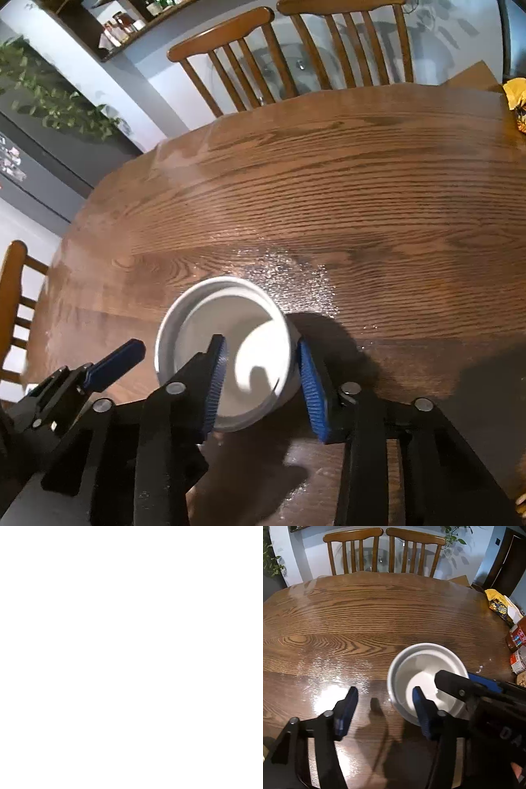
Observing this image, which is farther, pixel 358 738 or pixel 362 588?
pixel 362 588

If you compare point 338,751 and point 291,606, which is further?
point 291,606

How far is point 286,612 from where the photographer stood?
20.9 cm

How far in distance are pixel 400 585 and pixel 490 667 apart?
10.79 inches

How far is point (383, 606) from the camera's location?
8.95 inches

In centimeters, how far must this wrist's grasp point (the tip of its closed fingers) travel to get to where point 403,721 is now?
4.8

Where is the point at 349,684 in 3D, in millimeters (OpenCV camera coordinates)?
(-59, 36, 153)

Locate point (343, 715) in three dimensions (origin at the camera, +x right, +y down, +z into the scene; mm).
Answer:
(-35, 41, 74)

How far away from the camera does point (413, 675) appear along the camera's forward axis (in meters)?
0.13

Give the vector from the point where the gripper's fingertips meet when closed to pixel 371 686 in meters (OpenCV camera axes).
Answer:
(-0.021, 0.001, 0.026)

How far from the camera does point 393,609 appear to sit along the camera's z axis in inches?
8.82

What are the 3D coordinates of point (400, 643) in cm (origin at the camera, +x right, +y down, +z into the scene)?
(0.9, -2.2, 19.1)

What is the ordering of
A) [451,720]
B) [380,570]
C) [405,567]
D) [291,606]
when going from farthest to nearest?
[380,570] > [405,567] > [291,606] > [451,720]

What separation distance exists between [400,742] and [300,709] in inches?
5.59

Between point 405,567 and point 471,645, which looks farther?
point 405,567

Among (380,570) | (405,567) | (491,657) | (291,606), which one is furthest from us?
(380,570)

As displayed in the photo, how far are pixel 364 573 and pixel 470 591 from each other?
13.72 inches

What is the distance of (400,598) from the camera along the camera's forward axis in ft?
0.80

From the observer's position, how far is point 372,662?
17.1cm

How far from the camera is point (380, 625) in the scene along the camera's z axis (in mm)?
203

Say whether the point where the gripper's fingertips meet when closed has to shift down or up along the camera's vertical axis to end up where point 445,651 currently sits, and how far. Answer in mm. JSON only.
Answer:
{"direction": "up", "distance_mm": 42}

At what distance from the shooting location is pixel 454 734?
0.178ft

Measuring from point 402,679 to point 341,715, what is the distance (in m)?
0.07

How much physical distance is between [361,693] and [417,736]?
9.1cm

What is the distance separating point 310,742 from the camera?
4.21 inches

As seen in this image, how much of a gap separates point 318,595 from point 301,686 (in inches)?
8.87

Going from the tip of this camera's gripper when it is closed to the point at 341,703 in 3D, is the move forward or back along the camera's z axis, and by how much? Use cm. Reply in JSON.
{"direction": "back", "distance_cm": 4.4}
